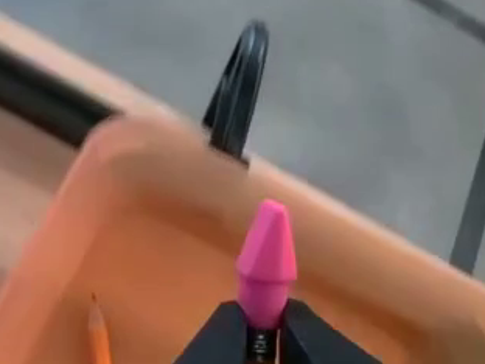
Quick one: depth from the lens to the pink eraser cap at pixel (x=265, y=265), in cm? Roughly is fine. About 10 cm
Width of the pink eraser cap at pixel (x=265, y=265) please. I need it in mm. About 12 mm
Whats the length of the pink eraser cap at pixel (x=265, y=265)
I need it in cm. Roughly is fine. About 3 cm
